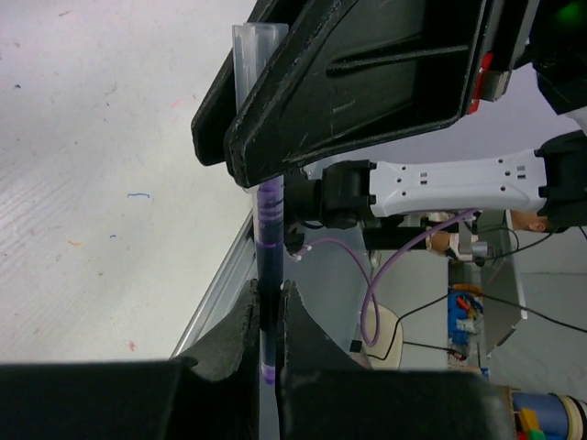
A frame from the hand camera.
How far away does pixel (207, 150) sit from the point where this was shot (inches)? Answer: 4 inches.
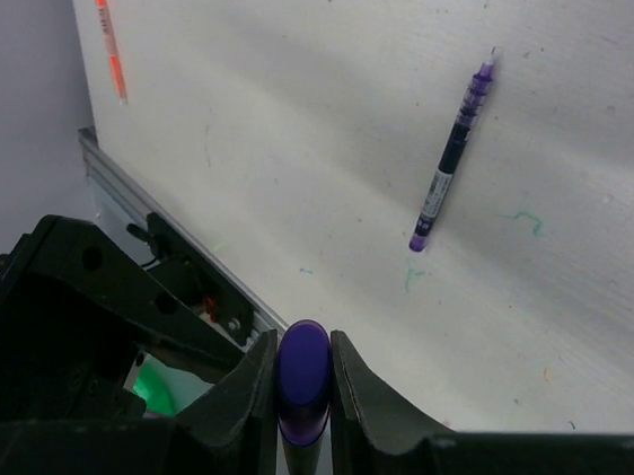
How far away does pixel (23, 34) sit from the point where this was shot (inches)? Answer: 20 inches.
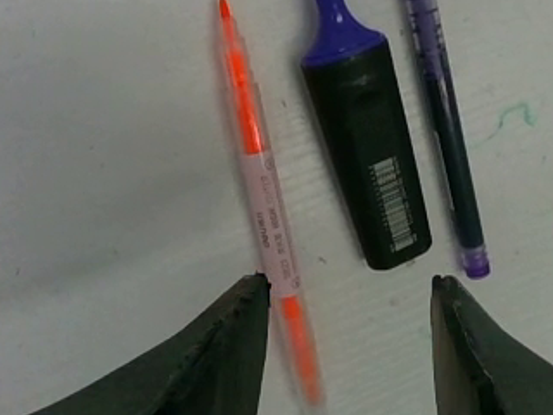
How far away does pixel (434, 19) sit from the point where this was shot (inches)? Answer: 8 inches.
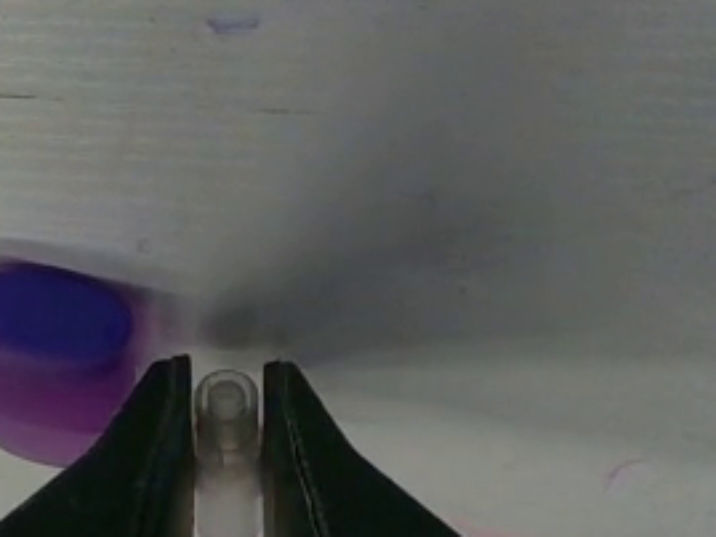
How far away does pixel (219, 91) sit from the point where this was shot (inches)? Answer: 4 inches.
